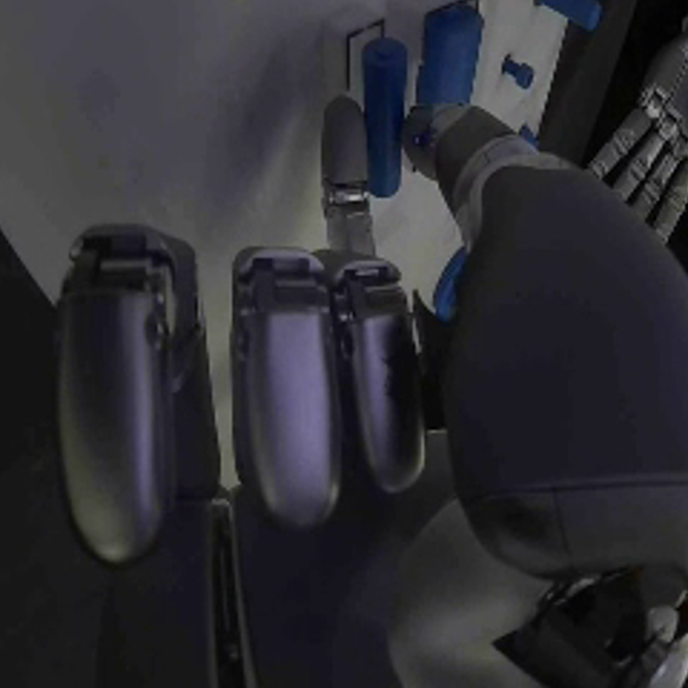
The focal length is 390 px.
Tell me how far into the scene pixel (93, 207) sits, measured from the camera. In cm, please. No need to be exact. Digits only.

10

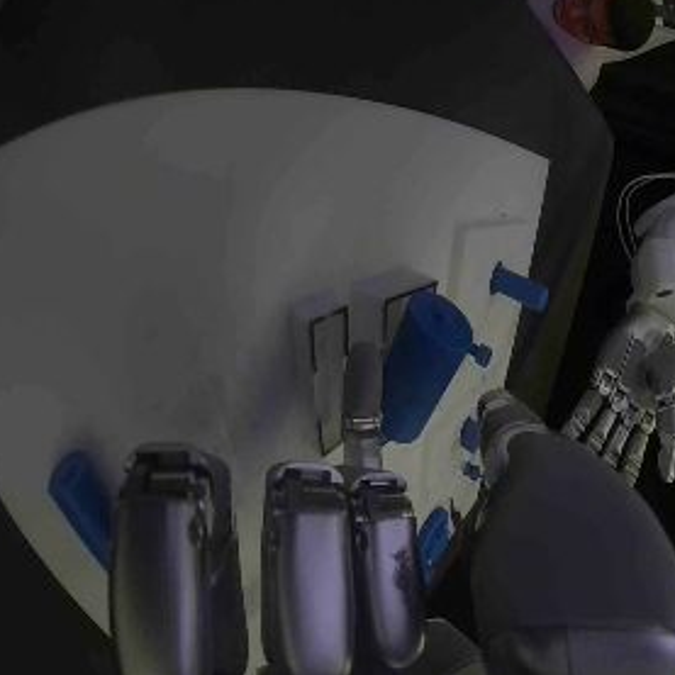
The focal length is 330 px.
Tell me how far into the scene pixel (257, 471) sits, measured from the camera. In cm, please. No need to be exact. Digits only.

13

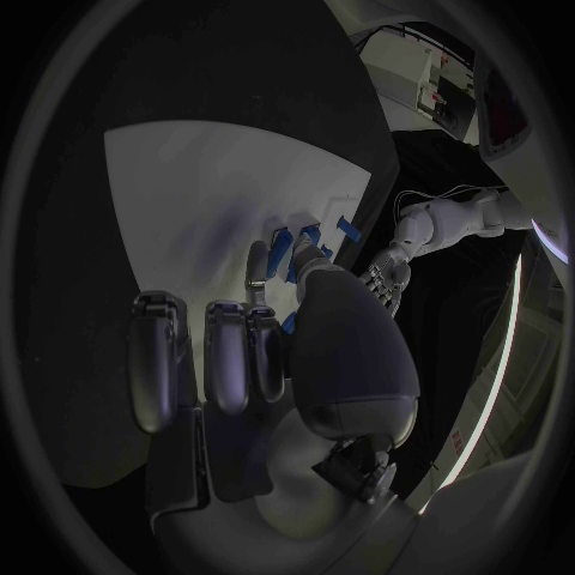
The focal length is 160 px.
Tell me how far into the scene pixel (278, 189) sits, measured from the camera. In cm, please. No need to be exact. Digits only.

13

